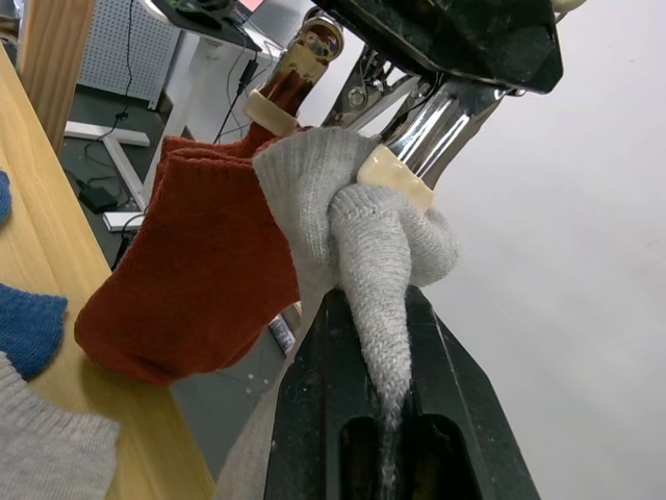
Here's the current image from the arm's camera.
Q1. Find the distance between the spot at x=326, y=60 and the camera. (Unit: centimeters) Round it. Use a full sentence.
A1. From the lens, the spot at x=326, y=60 is about 14 centimeters away.

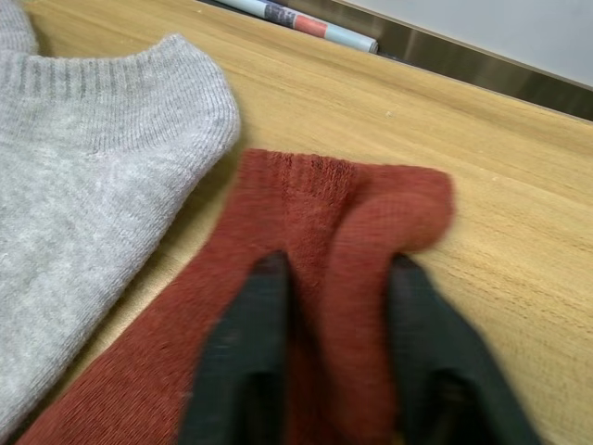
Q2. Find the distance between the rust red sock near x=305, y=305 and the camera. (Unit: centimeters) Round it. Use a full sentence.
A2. From the lens, the rust red sock near x=305, y=305 is about 9 centimeters away.

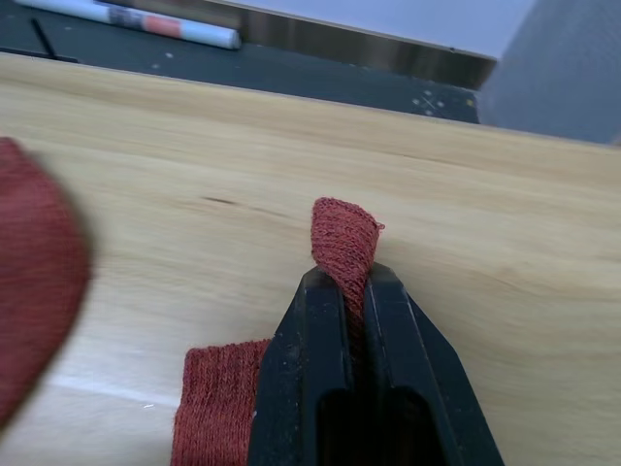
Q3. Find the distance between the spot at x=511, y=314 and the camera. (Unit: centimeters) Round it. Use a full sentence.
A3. From the lens, the spot at x=511, y=314 is about 11 centimeters away.

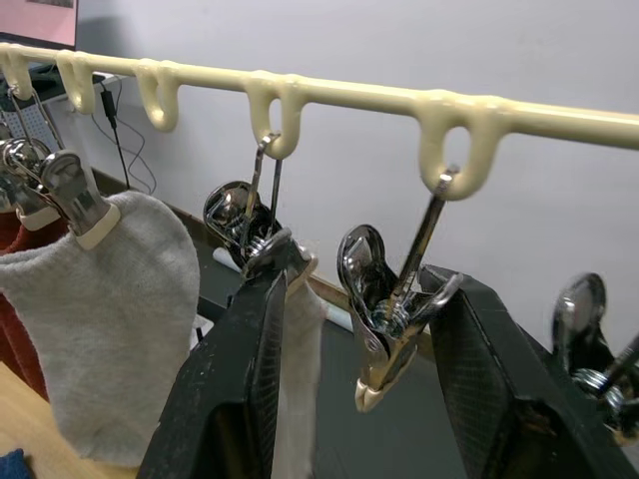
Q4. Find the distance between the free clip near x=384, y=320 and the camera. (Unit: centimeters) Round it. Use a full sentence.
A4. From the lens, the free clip near x=384, y=320 is about 9 centimeters away.

